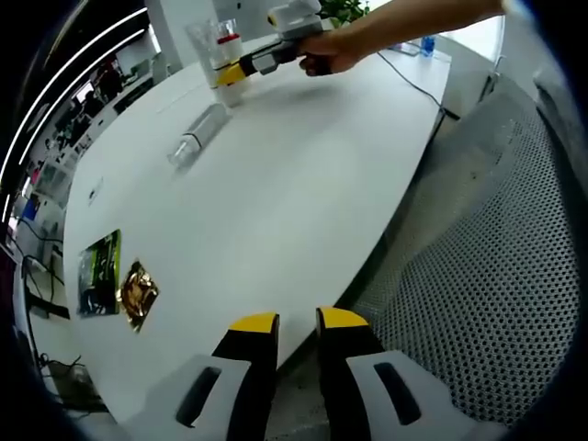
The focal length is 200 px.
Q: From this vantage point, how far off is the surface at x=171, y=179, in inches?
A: around 8.7 inches
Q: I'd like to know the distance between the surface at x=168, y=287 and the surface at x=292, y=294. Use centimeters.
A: around 12.2 centimeters
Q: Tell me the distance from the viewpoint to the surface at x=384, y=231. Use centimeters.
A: around 16.4 centimeters
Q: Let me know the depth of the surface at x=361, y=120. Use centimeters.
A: around 23.7 centimeters
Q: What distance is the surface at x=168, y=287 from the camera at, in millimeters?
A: around 151 millimeters
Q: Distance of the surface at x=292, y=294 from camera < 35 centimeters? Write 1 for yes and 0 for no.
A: 1
